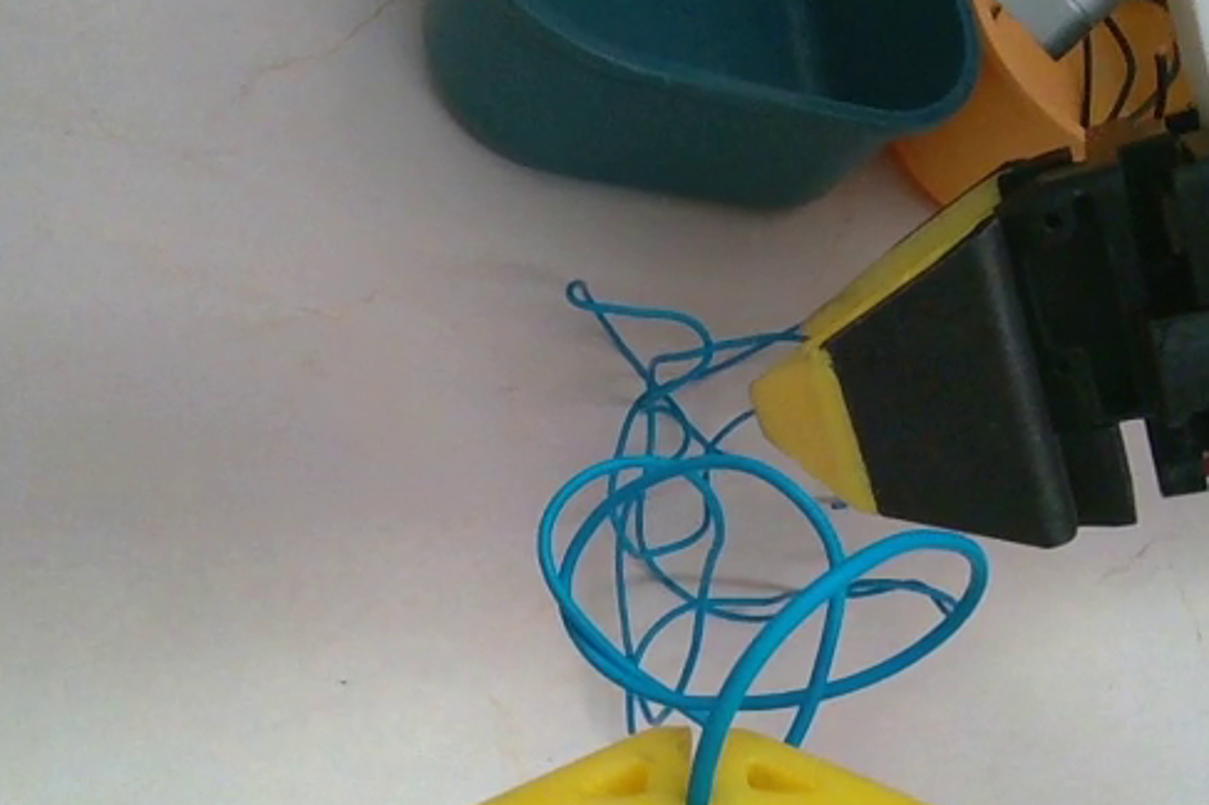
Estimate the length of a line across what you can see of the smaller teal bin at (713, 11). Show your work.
Physical size ≈ 16.0 cm
Edge pixels: (423, 14), (969, 14)
Size in pixels = 969 − 423 = 546 px
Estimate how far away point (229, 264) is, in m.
0.233
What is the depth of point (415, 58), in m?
0.279
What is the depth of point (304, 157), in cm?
25.2
